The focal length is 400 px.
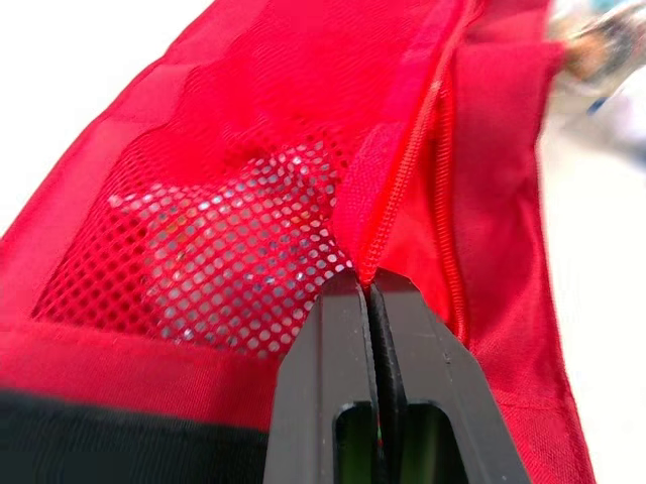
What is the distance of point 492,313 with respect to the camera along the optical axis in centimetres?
11.0

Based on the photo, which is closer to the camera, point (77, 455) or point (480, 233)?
point (77, 455)

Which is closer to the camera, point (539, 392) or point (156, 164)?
point (539, 392)

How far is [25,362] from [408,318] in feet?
0.312

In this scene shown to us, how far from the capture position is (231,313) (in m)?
0.107

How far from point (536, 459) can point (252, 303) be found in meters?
0.078

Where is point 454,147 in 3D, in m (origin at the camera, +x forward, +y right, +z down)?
(0.139, 0.046, -0.033)

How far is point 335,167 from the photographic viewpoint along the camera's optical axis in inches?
5.22

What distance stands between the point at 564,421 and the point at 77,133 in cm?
18.9

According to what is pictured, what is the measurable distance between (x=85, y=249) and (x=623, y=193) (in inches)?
7.40

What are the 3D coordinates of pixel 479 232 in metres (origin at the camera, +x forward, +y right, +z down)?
(0.126, 0.050, -0.003)

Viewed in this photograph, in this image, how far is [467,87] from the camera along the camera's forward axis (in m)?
0.148

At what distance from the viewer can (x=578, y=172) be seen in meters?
0.152

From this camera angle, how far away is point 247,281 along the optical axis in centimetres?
11.2

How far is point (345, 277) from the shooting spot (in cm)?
8.5

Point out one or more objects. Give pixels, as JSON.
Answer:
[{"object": "mesh pocket", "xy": [233, 243]}]

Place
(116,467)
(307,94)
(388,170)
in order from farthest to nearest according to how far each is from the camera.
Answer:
(307,94) > (388,170) > (116,467)

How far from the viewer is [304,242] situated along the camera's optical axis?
0.387ft
